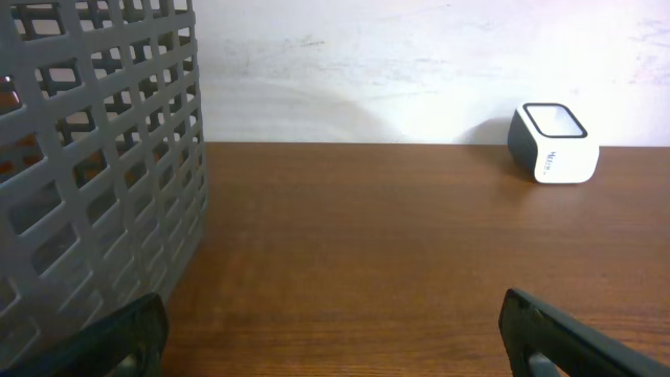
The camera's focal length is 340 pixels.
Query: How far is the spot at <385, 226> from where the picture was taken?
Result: 408mm
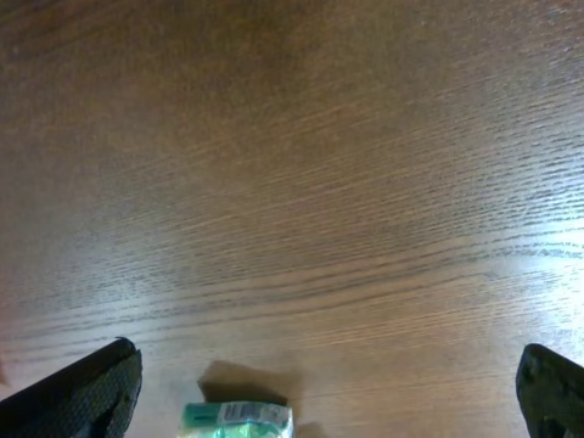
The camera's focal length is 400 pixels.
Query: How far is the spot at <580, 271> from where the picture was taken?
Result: 179mm
